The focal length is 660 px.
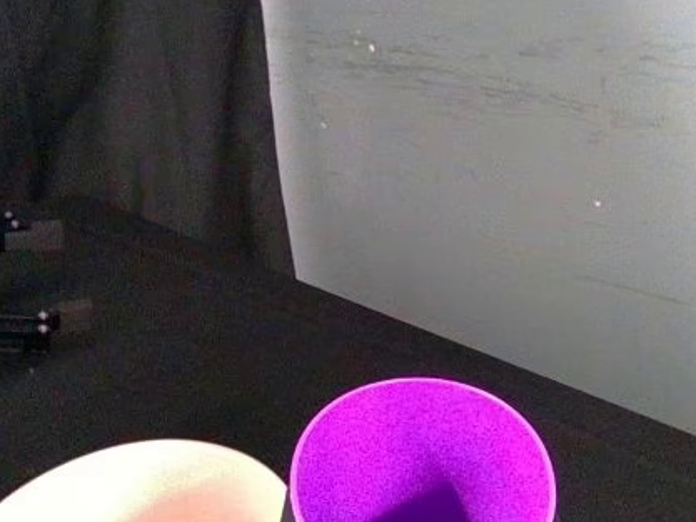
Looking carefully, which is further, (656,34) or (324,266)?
(324,266)

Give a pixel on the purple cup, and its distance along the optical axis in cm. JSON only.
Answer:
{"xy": [423, 506], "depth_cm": 16.8}

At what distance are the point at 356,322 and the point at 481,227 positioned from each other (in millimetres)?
324

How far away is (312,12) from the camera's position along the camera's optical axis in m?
0.894

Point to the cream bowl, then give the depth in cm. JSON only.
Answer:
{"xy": [114, 456], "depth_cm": 30.2}

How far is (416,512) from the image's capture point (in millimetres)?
168

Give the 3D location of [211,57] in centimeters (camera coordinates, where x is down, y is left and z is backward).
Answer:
(-27.1, 18.1, -88.1)

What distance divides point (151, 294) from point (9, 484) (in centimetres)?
23.9

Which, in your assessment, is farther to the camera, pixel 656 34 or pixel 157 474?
pixel 656 34

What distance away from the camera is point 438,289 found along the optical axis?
2.960ft

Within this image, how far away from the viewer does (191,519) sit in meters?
0.313

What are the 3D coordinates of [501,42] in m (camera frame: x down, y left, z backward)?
(-0.245, -0.173, -0.732)

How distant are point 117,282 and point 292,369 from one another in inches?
9.17

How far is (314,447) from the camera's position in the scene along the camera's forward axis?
15.0 centimetres

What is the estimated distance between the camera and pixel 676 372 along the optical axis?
71.9 cm

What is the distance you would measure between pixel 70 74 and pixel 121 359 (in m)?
0.485

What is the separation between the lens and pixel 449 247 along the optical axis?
2.842 ft

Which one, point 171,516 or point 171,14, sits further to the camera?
point 171,14

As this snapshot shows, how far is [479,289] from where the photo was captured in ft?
2.805
